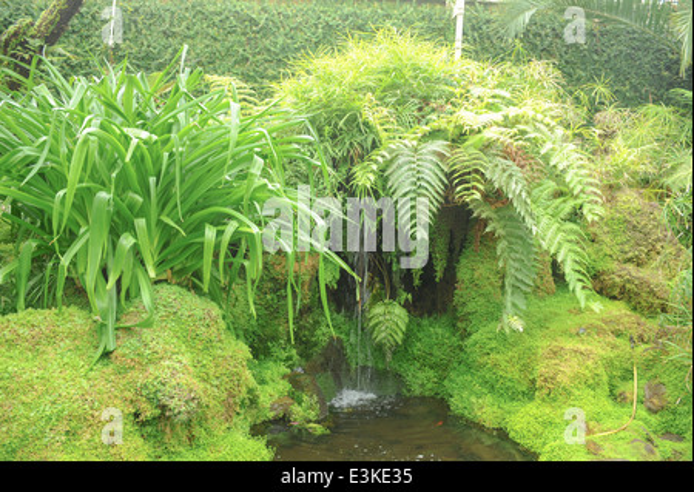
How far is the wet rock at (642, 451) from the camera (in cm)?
236.7
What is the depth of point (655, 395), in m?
2.633
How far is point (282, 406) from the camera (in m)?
2.836
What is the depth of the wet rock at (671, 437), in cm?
246.3
